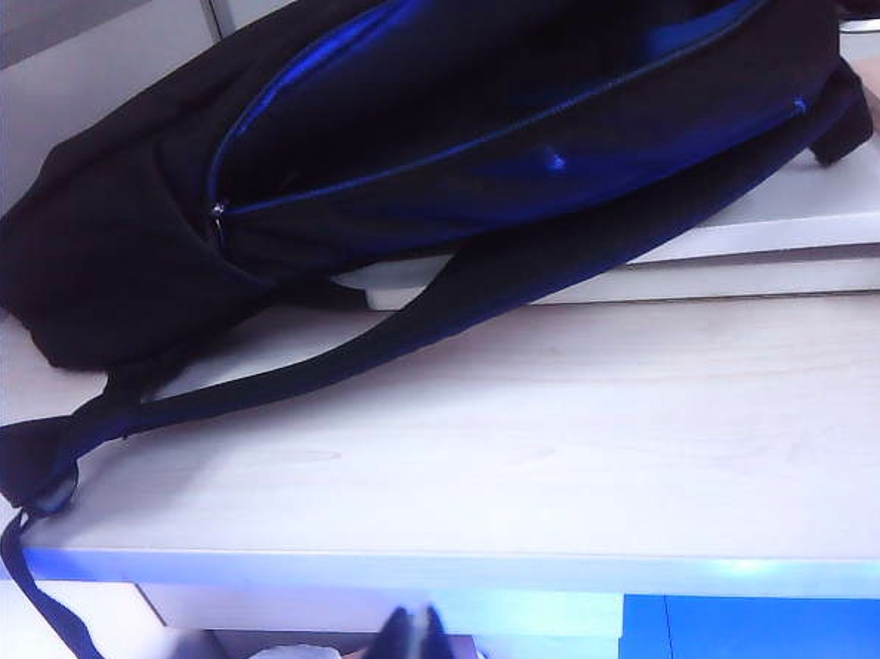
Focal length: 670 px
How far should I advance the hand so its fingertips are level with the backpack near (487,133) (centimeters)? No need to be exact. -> Approx. 21 cm.
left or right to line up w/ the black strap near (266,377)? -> Left.
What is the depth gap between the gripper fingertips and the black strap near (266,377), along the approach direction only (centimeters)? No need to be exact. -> Approx. 19 cm.
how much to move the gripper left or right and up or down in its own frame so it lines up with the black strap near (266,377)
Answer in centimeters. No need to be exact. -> 9 cm to the left / 8 cm down.
